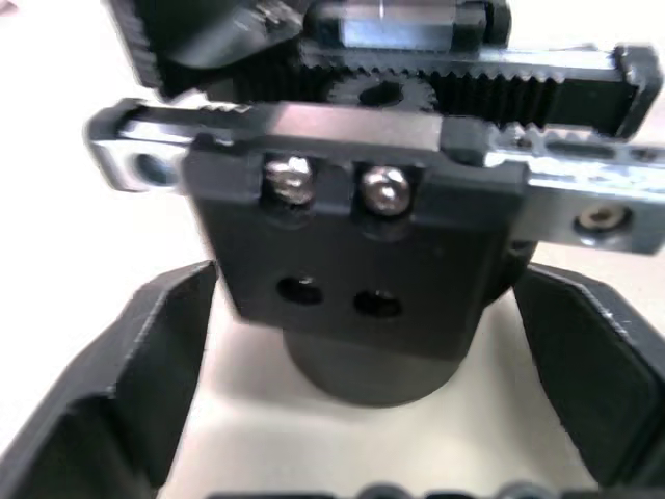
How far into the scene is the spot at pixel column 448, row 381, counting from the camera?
~3.6 in.
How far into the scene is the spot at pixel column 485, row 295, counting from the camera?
~2.1 in.
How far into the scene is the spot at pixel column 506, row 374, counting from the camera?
~3.6 in.
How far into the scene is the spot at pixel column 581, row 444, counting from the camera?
~2.8 in.
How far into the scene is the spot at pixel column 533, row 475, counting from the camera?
~3.1 in.
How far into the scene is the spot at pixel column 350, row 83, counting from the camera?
~2.4 in.
